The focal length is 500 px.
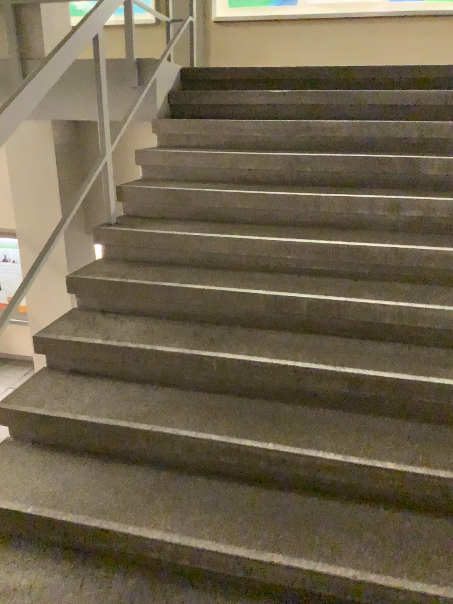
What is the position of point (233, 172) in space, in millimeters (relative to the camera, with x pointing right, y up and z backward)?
(44, 674, -2729)

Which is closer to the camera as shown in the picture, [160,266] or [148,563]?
[148,563]

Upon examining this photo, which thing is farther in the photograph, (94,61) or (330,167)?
(330,167)

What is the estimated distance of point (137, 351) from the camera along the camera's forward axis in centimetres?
195

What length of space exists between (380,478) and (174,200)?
1.67m

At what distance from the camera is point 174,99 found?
320cm

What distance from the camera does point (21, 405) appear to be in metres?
1.83

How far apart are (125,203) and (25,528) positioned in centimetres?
164

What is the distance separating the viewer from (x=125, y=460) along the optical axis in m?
1.78

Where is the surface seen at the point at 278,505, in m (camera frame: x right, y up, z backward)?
(0.17, -0.67, -1.58)

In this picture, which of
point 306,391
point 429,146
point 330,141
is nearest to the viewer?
point 306,391

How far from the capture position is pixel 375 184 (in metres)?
2.58

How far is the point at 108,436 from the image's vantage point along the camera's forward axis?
1772 mm

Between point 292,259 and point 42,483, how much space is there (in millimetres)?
1354

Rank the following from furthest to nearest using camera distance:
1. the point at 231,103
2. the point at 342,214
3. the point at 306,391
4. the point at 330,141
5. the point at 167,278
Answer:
the point at 231,103, the point at 330,141, the point at 342,214, the point at 167,278, the point at 306,391

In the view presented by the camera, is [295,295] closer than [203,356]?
No

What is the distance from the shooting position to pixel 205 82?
3.33 m

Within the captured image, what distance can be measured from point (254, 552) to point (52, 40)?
10.3ft

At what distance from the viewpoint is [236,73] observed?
334 centimetres

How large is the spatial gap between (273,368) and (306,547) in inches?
24.2

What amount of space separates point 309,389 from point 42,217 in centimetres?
244

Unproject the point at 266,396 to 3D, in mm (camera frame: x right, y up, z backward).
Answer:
(155, -382, -1887)

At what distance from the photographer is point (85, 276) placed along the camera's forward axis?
224 centimetres
